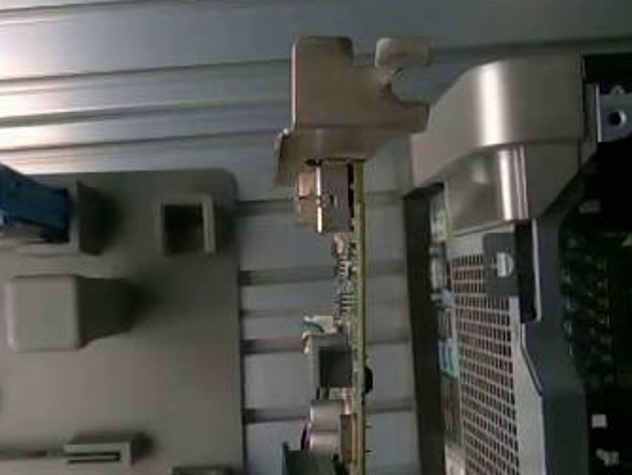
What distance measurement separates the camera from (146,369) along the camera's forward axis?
41.5cm

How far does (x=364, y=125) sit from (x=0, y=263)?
33.5cm

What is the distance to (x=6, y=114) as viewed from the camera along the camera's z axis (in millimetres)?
428

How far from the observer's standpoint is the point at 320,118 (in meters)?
0.138

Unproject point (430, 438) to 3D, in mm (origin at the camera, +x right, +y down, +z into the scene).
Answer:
(64, 112, 411)

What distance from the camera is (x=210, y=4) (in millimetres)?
437

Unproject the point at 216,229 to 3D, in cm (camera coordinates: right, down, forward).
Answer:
(-5.6, -0.4, 42.2)

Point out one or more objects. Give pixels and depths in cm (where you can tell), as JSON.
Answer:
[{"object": "gpu", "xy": [347, 313]}, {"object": "case wall", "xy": [494, 332], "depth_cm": 31.0}]

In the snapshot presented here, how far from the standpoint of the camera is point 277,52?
43.7 cm

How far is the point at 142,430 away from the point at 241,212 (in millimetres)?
136

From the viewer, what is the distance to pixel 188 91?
43.3cm

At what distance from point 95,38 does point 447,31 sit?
20.2cm

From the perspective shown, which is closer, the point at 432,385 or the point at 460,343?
the point at 460,343

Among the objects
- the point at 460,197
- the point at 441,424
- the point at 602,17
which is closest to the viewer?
the point at 460,197

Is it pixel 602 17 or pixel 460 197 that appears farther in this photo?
pixel 602 17

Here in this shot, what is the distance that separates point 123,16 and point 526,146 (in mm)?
265

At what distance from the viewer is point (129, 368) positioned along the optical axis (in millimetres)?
415

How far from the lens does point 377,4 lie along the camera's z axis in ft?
1.449
